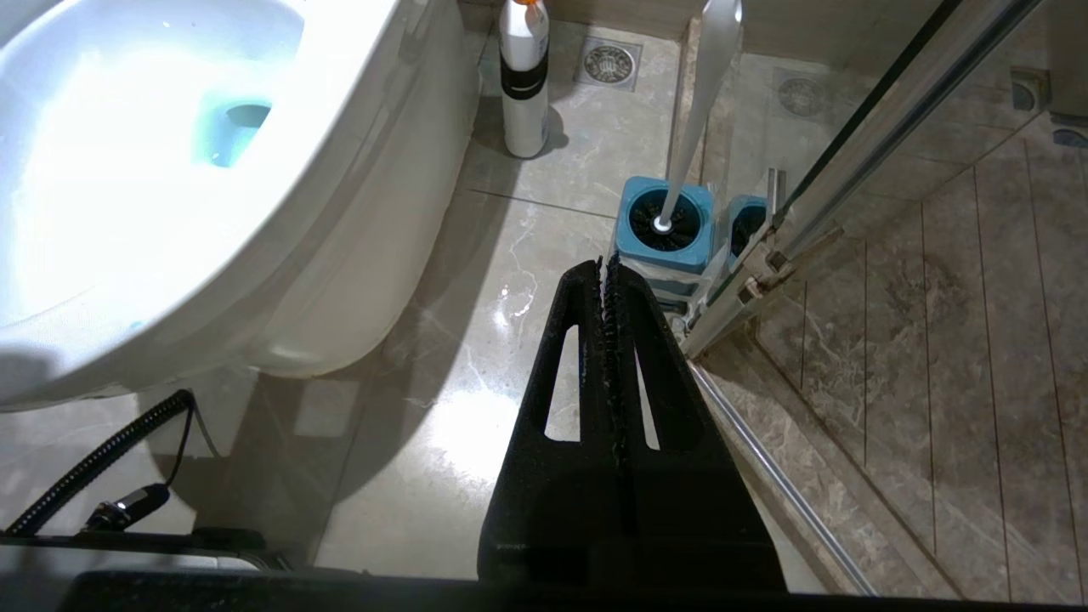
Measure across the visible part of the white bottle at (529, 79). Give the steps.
Real span ≈ 5.7 cm
Endpoints: (501, 79), (546, 79)
Span in pixels = 546 - 501 = 45 px
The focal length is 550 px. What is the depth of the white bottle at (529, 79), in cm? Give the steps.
Distance from the camera = focal length · real span / span in pixels = 550 · 5.7 / 45 = 69.7 cm
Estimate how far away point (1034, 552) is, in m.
0.64
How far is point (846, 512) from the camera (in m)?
0.62
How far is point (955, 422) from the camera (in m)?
0.69
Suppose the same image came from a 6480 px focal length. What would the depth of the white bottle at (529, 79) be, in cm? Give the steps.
Distance from the camera = focal length · real span / span in pixels = 6480 · 5.7 / 45 = 820.8 cm
